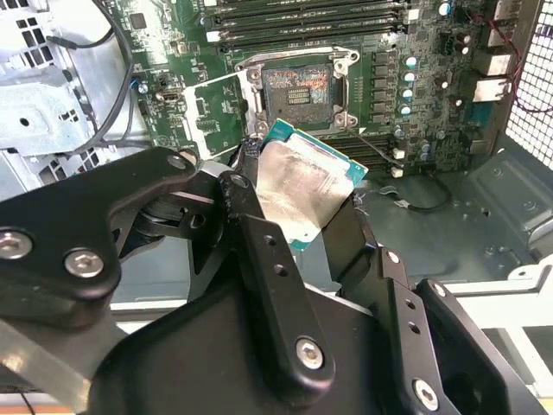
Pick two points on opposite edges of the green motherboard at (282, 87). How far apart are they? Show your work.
Physical size ≈ 29.7 cm
Edges: (139, 87), (505, 87)
Apparent size = 505 - 139 = 366 px
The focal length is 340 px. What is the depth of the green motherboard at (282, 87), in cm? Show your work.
Depth = focal length · physical size / apparent size = 340 · 29.7 / 366 = 27.6 cm
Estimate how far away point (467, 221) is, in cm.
27.8
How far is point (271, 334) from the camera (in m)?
0.06
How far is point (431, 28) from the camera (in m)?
0.27
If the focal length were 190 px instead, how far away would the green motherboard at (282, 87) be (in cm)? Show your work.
Depth = focal length · physical size / apparent size = 190 · 29.7 / 366 = 15.4 cm
